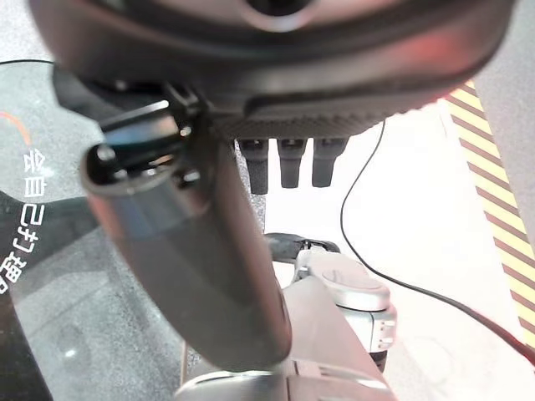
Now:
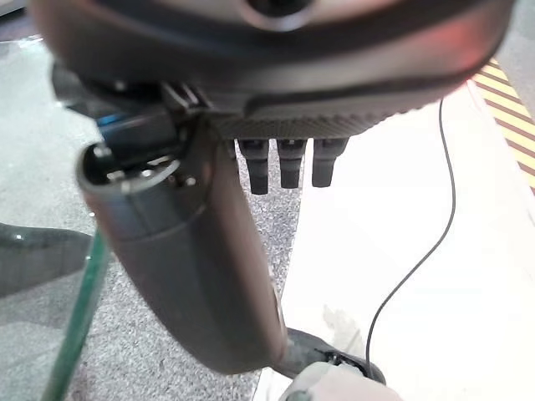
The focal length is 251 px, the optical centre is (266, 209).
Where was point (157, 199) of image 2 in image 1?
on the gripper
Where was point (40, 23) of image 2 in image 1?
on the gripper
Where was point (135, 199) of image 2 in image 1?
on the gripper
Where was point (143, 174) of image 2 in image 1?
on the gripper
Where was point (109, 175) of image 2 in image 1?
on the gripper
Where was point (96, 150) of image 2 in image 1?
on the gripper
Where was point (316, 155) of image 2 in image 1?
on the gripper
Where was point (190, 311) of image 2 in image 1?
on the gripper
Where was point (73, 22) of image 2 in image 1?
on the gripper
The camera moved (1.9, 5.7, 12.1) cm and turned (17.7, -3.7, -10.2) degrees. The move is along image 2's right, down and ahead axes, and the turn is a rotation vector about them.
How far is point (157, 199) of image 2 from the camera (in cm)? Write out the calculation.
Match in image 1: it moves with the camera, so can't triangulate
Depth by eye ≈ 5.2 cm
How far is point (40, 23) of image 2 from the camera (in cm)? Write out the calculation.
Match in image 1: it moves with the camera, so can't triangulate
Depth by eye ≈ 4.2 cm
